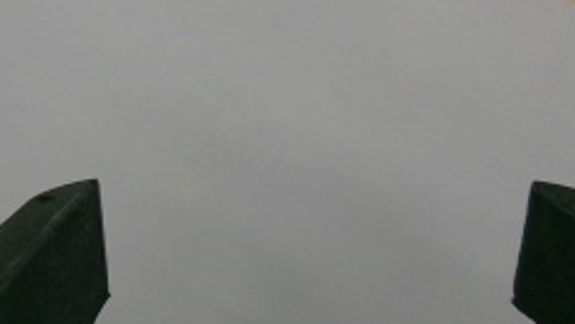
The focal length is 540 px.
1. What's the distance from my viewpoint to point (111, 50)? (Unit: centimetres) Answer in JSON.
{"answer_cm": 21.3}
2. Say the depth of point (323, 165). (Unit: centimetres) Answer in JSON.
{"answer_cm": 20.0}
3. distance camera point (261, 192)
(Unit: centimetres) Answer in JSON.
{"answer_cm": 18.5}
4. What's farther from the viewpoint: point (23, 42) or point (205, 271)? Answer in JSON.
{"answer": "point (23, 42)"}
5. From the camera, how far is point (406, 195)? (Unit: centimetres) Answer in JSON.
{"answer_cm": 20.0}
6. Find out if point (232, 192) is farther than 30 cm from the camera
Answer in JSON.
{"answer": false}
